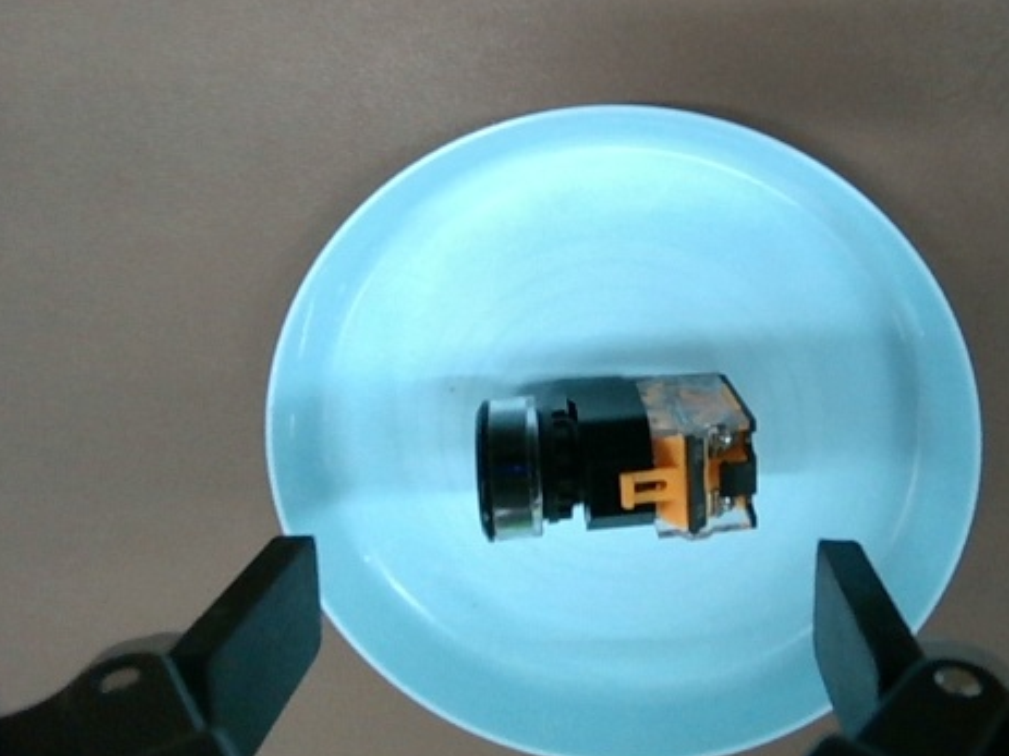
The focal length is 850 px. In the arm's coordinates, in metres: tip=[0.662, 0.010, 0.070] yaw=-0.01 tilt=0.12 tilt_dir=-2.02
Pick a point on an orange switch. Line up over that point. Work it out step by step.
Orange switch: pixel (613, 467)
Spot straight below the gripper: (582, 502)
Offset right in the image ≈ 0.008 m
Offset up in the image ≈ 0.009 m
Image right, in the arm's axes = (cos(yaw), sin(yaw)) = (cos(-0.01), sin(-0.01)) = (1.000, -0.010)
Image up, in the arm's axes = (-sin(yaw), cos(yaw)) = (0.010, 1.000)
Move = offset right · image right + offset up · image up = 0.008 · (1.000, -0.010) + 0.009 · (0.010, 1.000) = (0.008, 0.009) m
Goal = tip + move = (0.662, 0.010) + (0.008, 0.009) = (0.670, 0.019) m
Length of the move = √(0.008² + 0.009²) = 0.012 m
Lined up already (within 0.02 m)? 0.012 < 0.02, so yes
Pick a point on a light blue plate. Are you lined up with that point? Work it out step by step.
Light blue plate: pixel (787, 238)
Spot straight below the gripper: (582, 502)
Offset right in the image ≈ 0.050 m
Offset up in the image ≈ 0.059 m
Image right, in the arm's axes = (cos(yaw), sin(yaw)) = (cos(-0.01), sin(-0.01)) = (1.000, -0.010)
Image up, in the arm's axes = (-sin(yaw), cos(yaw)) = (0.010, 1.000)
Move = offset right · image right + offset up · image up = 0.050 · (1.000, -0.010) + 0.059 · (0.010, 1.000) = (0.051, 0.058) m
Goal = tip + move = (0.662, 0.010) + (0.051, 0.058) = (0.713, 0.068) m
Length of the move = √(0.051² + 0.058²) = 0.077 m
Lined up (within 0.02 m)? 0.077 ≥ 0.02, so no
